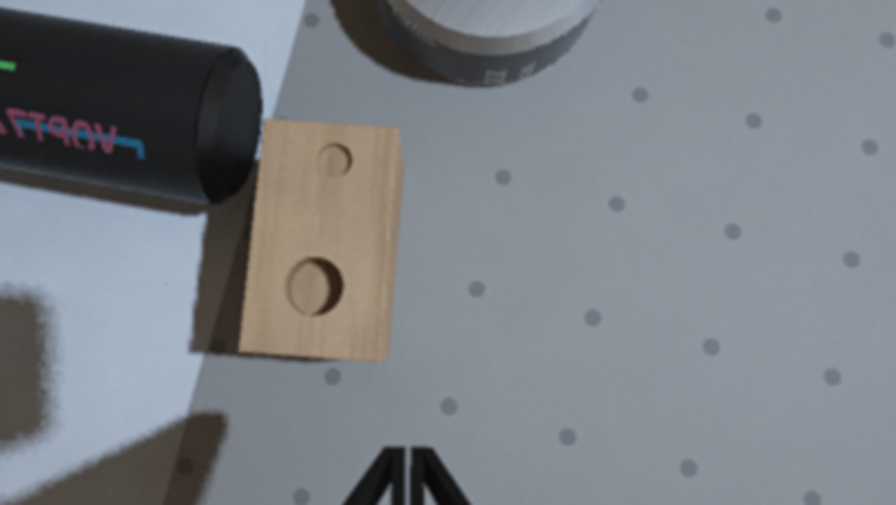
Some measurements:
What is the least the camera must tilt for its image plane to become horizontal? 7 deg
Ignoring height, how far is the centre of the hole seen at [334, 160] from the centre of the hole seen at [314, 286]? 1.5 in
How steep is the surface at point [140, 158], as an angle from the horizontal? 47 deg
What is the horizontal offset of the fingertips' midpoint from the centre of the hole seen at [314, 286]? 1.8 in
